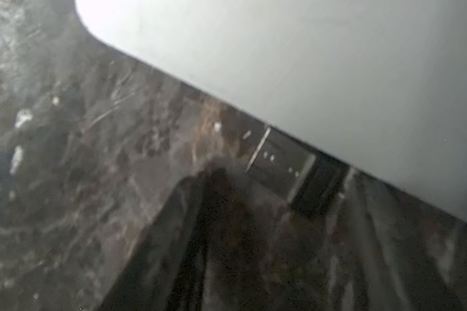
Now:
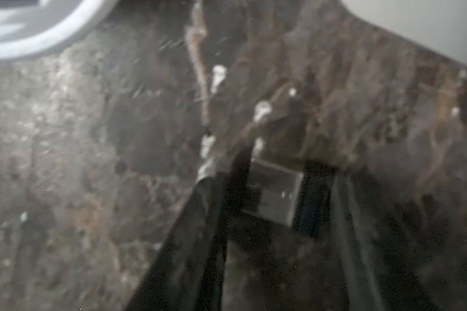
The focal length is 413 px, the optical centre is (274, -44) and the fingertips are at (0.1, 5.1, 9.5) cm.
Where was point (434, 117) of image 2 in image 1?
[197, 131]
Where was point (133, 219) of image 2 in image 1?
out of view
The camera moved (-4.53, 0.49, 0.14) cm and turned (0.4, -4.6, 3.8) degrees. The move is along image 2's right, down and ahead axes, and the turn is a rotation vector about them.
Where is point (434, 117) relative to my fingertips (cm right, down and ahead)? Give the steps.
Same point in image 1: (197, 131)
Lens distortion: small
With the camera's turn undone = (197, 131) rotated by (-0.4, 4.6, -3.8) degrees = (242, 136)
Parallax in x = 242 − 434 = -192 px
Pixels from centre = 242 − 274 = -32 px
Depth = (focal length × move right − pixels from centre × move ahead) ÷ parallax = (413 × (-4.53) − (-32) × 0.14) ÷ (-192) = (-1870.89 − (-4.48)) ÷ (-192) = -1866.41 ÷ (-192) = 9.7 cm
Right of the camera ≈ 3.8 cm
Down from the camera ≈ 3.5 cm
Offset = (right, down, depth) − fingertips = (3.8, 3.5, 9.7) − (0.1, 5.1, 9.5) = (3.7, -1.6, 0.2) cm
Between the fingers? maybe
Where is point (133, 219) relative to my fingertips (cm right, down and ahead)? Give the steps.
Same point in image 1: out of view, so can't triangulate
Depth by eye ≈ 10.1 cm
Right of the camera ≈ -3.4 cm
Down from the camera ≈ 6.0 cm
Offset = (right, down, depth) − fingertips = (-3.4, 6.0, 10.1) − (0.1, 5.1, 9.5) = (-3.5, 0.9, 0.6) cm
Between the fingers? maybe
